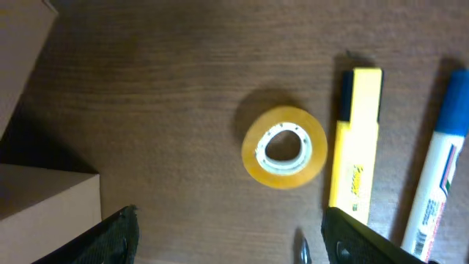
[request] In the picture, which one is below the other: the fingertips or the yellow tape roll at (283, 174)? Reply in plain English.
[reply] In the picture, the fingertips are below the yellow tape roll at (283, 174).
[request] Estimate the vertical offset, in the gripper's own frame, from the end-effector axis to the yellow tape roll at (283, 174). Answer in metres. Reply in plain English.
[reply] In the gripper's frame, the vertical correction needed to align with the yellow tape roll at (283, 174) is 0.023 m down.
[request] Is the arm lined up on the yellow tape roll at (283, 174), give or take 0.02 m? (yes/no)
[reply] No
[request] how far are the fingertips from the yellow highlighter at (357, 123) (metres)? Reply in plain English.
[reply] The gap from the gripper tips to the yellow highlighter is around 0.106 m.
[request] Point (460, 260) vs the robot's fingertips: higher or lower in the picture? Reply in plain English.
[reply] Point (460, 260) is lower in the picture.
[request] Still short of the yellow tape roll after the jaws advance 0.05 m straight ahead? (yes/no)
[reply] Yes
